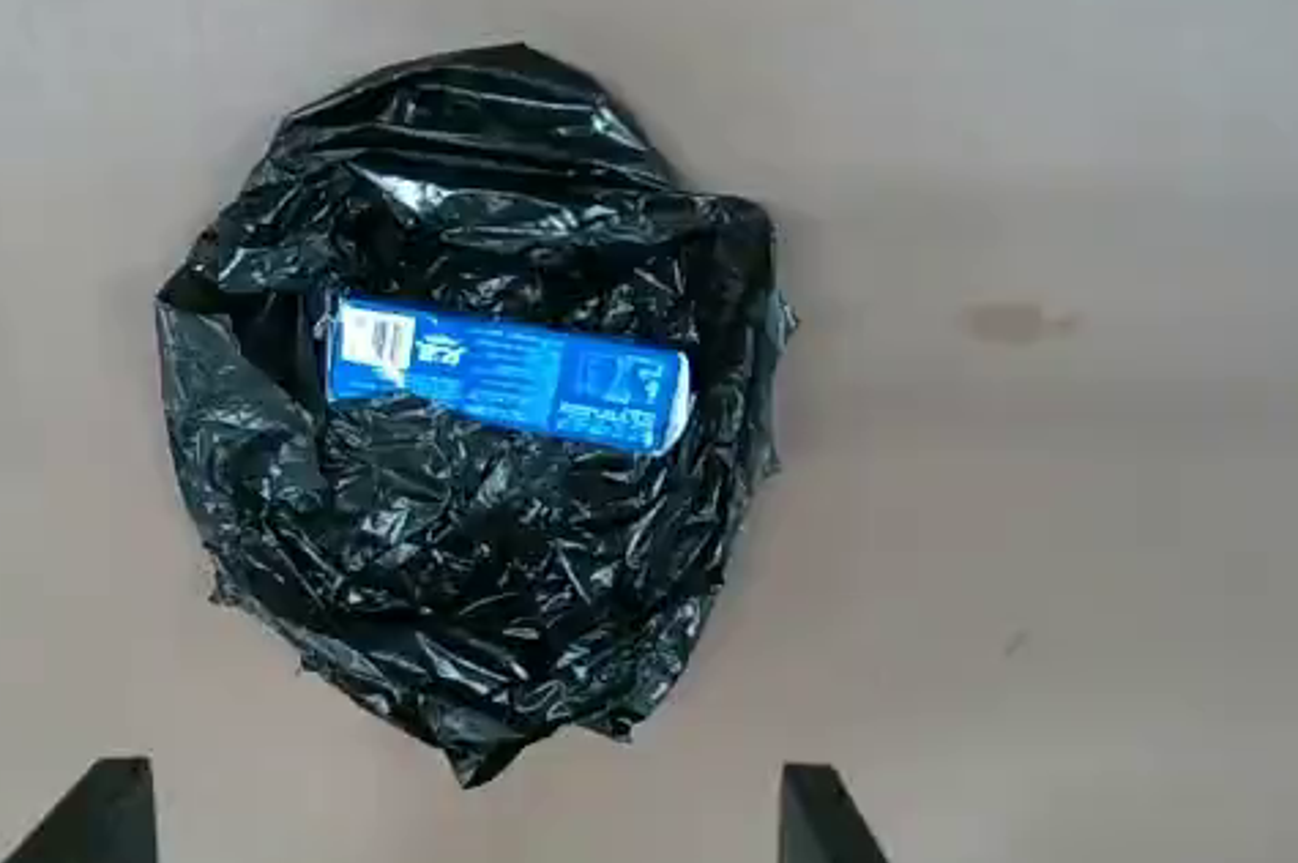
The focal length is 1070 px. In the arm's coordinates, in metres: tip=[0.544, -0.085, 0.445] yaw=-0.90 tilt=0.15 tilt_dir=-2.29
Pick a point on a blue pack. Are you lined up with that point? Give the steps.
Blue pack: pixel (506, 370)
Spot straight below the gripper: (504, 327)
Gap right in the image ≈ 0.001 m
Gap up in the image ≈ -0.021 m
Image right, in the arm's axes = (cos(yaw), sin(yaw)) = (cos(-0.90), sin(-0.90)) = (0.622, -0.783)
Image up, in the arm's axes = (-sin(yaw), cos(yaw)) = (0.783, 0.622)
Move = gap right × image right + gap up × image up = 0.001 × (0.622, -0.783) + (-0.021) × (0.783, 0.622) = (-0.016, -0.014) m
Goal = tip + move = (0.544, -0.085) + (-0.016, -0.014) = (0.528, -0.099) m
Length of the move = √((-0.016)² + (-0.014)²) = 0.021 m
Lined up (within 0.02 m)? 0.021 ≥ 0.02, so no
